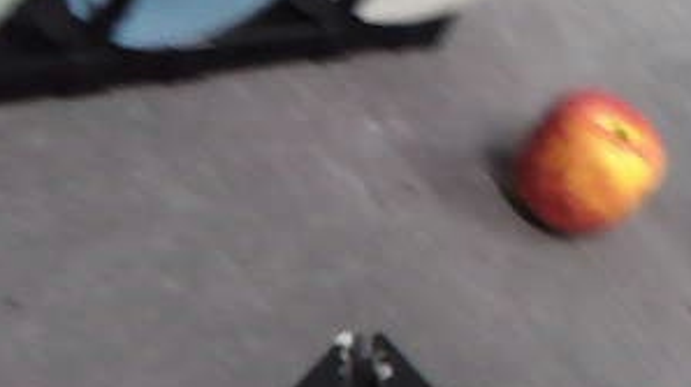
Question: Say the apple @ <590, 163> is blown rightward. Does it drift toward the edge or the middle of the image?
Answer: The edge

Question: From which side should air be blown at the apple @ <590, 163> to move it away from the photo's middle, left or right?
Answer: Left

